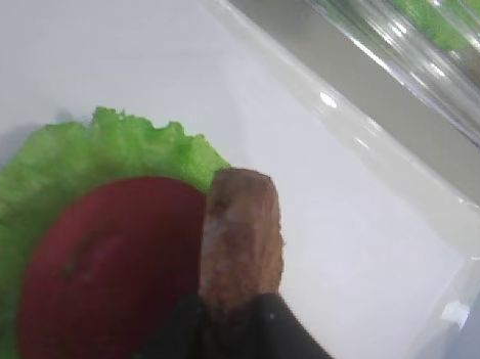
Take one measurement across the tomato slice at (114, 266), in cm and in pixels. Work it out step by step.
True size ≈ 7.7 cm
Endpoints: (20, 357), (195, 188)
Size in the image = √((195 - 20)² + (357 - 188)²) = 243 px
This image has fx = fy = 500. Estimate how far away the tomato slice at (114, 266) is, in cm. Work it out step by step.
Distance = focal length · true size / size in the image = 500 · 7.7 / 243 = 15.8 cm
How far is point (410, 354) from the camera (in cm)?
24.8
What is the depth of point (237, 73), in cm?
21.5
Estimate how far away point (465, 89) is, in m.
0.199
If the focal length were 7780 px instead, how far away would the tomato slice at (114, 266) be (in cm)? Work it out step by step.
Distance = focal length · true size / size in the image = 7780 · 7.7 / 243 = 246.5 cm
